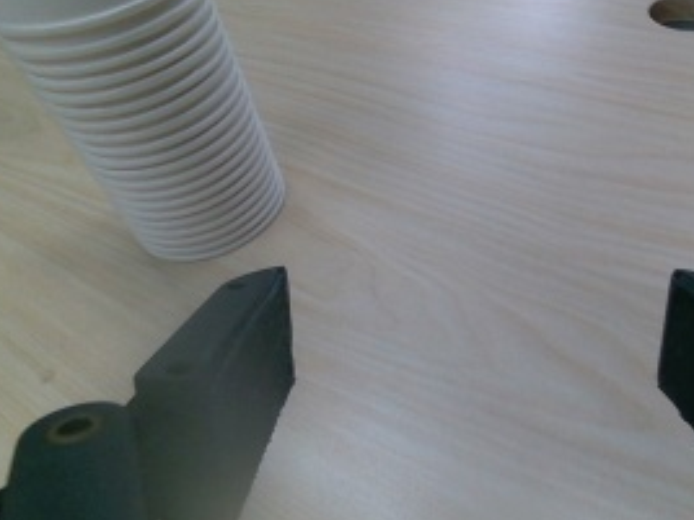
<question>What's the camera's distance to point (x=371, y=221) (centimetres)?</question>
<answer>It's 25.5 centimetres away.</answer>
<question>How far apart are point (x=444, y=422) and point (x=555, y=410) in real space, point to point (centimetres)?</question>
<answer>Somewhere around 3.7 centimetres.</answer>
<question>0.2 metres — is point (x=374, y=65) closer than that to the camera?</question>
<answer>No.</answer>
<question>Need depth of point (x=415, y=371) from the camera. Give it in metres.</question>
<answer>It's roughly 0.199 metres from the lens.</answer>
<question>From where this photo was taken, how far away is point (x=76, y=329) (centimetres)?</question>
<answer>24.9 centimetres from the camera.</answer>
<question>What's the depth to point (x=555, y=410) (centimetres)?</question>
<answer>Depth: 17.7 centimetres.</answer>
